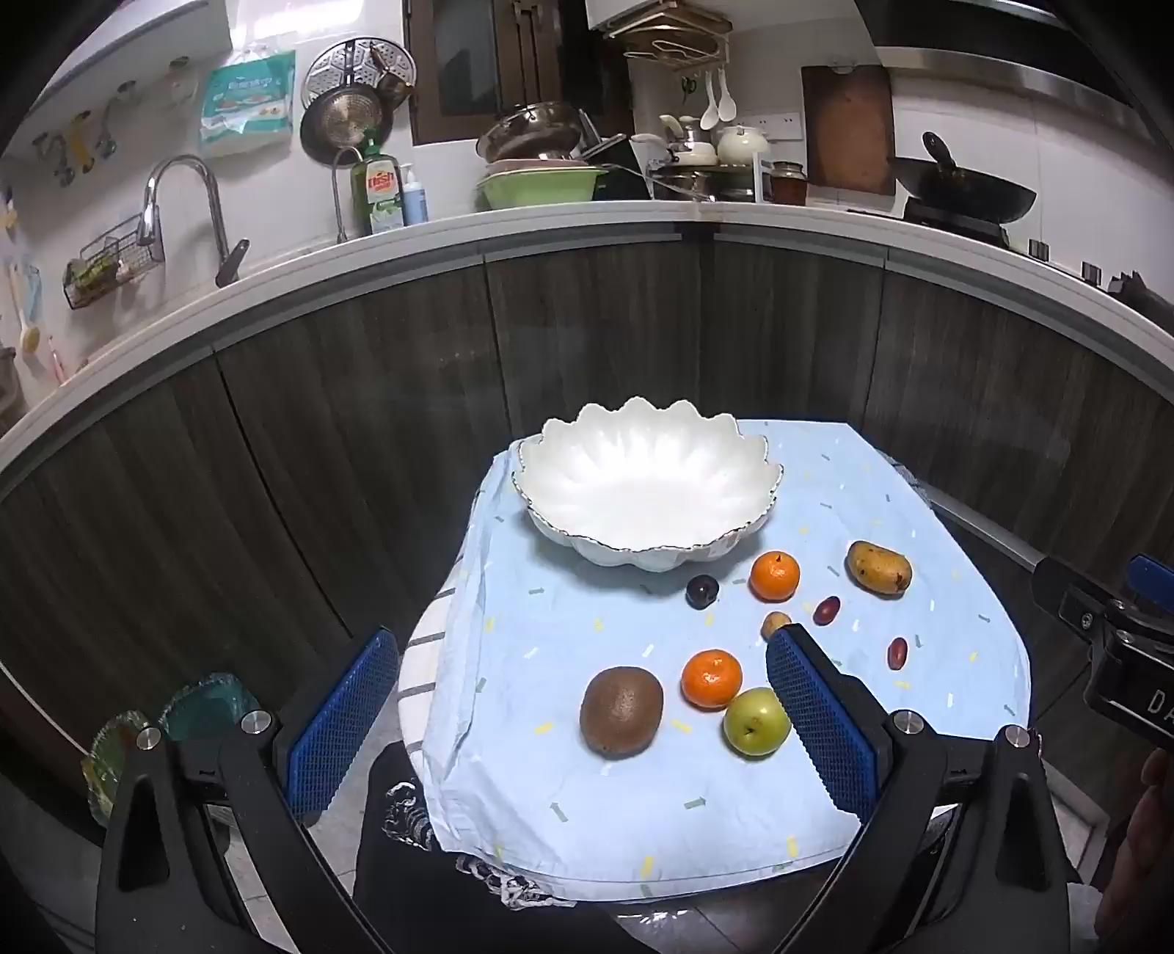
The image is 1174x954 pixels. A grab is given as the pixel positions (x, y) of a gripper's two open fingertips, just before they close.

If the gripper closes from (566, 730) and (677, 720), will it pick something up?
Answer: Yes

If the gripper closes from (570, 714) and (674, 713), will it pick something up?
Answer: Yes

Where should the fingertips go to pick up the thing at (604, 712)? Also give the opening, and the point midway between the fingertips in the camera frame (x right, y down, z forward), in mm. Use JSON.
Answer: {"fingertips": [[566, 720], [677, 715]], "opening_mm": 77, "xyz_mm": [28, 153, 286]}

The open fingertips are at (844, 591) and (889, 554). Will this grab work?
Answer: Yes

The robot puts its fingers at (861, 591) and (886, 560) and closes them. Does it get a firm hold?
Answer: Yes

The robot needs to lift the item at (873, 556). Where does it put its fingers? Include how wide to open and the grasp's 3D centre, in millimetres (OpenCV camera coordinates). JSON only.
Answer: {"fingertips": [[844, 549], [908, 600]], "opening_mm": 90, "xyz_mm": [288, 74, 371]}

